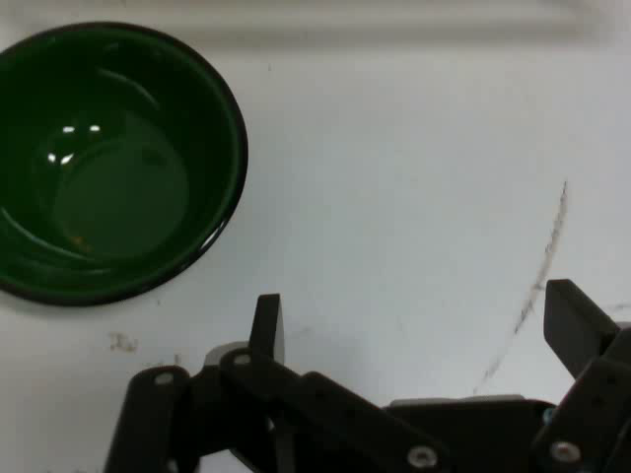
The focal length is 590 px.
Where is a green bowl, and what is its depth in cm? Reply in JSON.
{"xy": [108, 163], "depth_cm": 33.5}
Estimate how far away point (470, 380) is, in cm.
32.0
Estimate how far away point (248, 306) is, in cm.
32.4
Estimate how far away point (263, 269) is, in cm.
33.1
